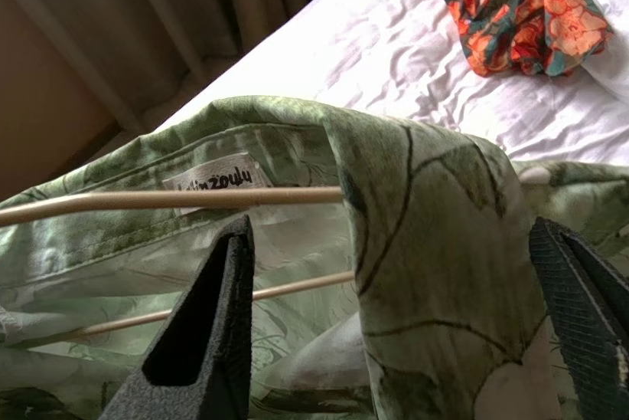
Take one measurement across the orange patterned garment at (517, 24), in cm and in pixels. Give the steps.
Actual size ≈ 28.8 cm
Opposite edges: (456, 24), (610, 24)
Size in pixels = 610 - 456 = 154 px
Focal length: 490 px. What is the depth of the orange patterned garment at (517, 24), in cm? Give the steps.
Distance from the camera = focal length · actual size / size in pixels = 490 · 28.8 / 154 = 91.6 cm
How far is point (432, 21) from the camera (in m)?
1.011
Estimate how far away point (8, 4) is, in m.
1.460
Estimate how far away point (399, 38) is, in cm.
100.1
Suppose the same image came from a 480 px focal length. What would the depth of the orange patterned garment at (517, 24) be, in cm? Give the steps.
Distance from the camera = focal length · actual size / size in pixels = 480 · 28.8 / 154 = 89.8 cm
